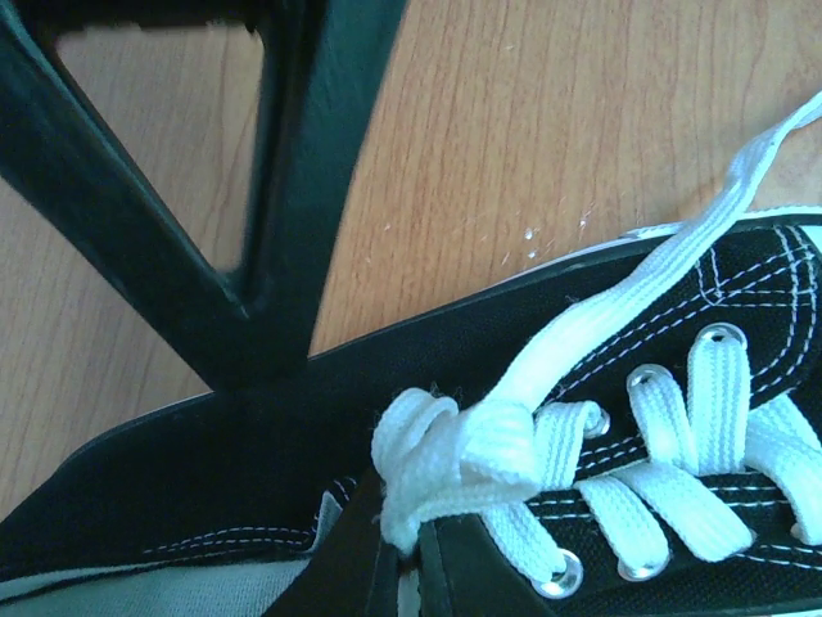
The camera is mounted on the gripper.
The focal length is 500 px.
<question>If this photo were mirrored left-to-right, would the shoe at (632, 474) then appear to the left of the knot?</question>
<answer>yes</answer>
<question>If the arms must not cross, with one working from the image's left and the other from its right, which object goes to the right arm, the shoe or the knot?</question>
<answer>the shoe</answer>
